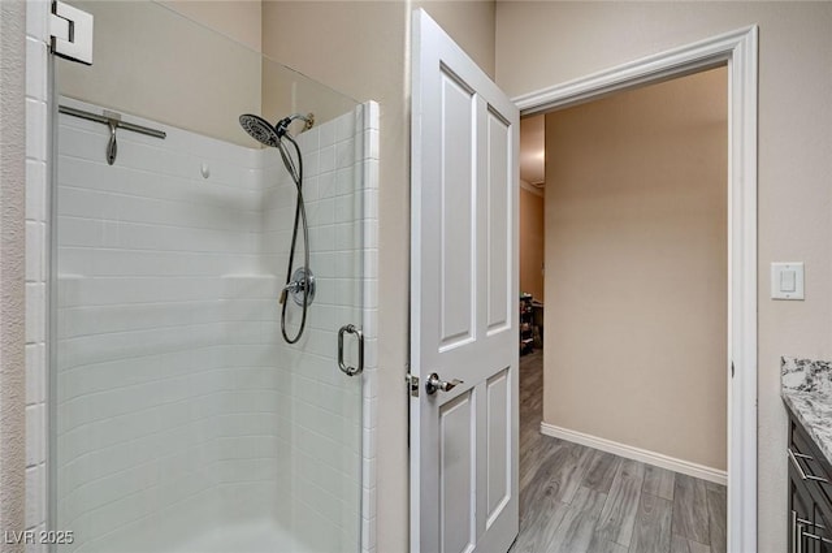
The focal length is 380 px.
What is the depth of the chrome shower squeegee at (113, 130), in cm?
134.8
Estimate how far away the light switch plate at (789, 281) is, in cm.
119.8
